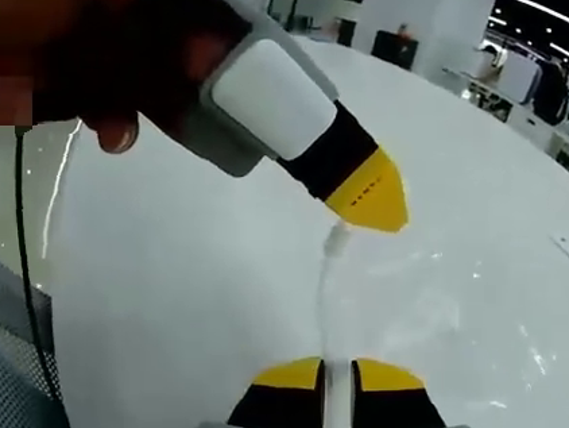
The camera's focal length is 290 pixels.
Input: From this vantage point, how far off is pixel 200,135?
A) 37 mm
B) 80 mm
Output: B)
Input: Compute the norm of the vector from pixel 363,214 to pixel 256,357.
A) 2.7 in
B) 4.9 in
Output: B)
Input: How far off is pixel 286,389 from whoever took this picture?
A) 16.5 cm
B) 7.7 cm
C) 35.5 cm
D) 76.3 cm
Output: B)
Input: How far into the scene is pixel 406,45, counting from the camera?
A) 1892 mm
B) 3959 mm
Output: A)
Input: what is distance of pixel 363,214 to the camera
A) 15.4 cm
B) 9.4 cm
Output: B)
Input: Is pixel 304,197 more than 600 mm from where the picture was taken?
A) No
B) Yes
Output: A)
